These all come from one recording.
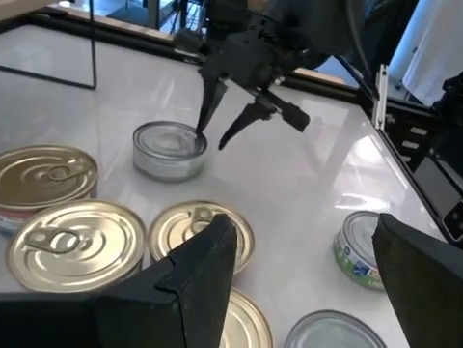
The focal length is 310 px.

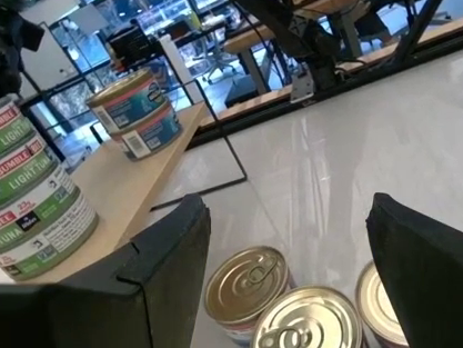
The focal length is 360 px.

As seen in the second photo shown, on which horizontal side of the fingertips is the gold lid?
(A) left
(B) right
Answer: (B) right
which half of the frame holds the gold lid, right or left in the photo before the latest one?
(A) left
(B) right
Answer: (A) left
